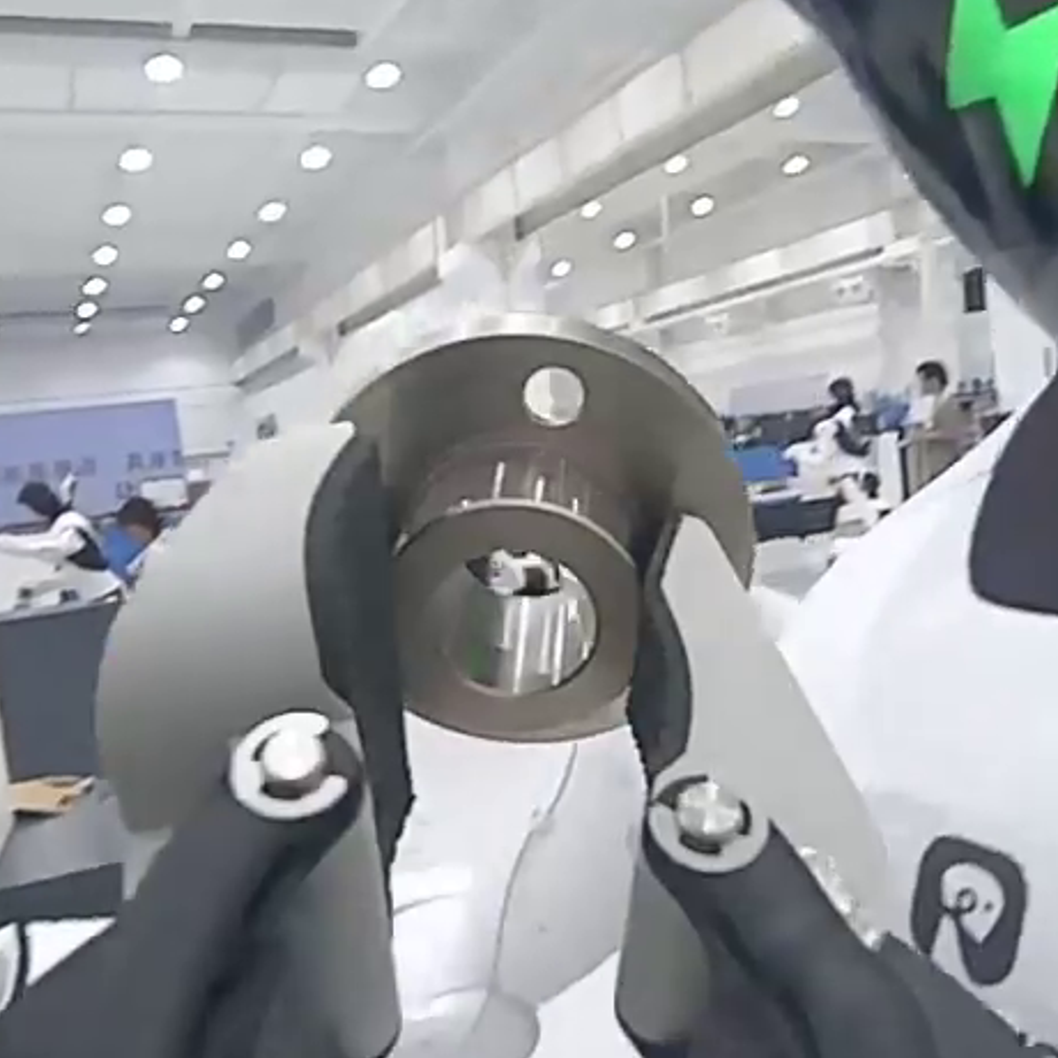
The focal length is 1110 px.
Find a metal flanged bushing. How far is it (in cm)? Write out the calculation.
Location: (546, 458)
Endpoints: (514, 318), (604, 727)
Apparent size = sqrt((604 - 514)^2 + (727 - 318)^2) = 419 px
True size: about 5.3 cm
Depth = focal length * true size / apparent size = 1110 * 5.3 / 419 = 14.0 cm
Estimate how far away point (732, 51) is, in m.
7.23
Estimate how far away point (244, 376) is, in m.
7.74
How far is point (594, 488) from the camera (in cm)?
13.5
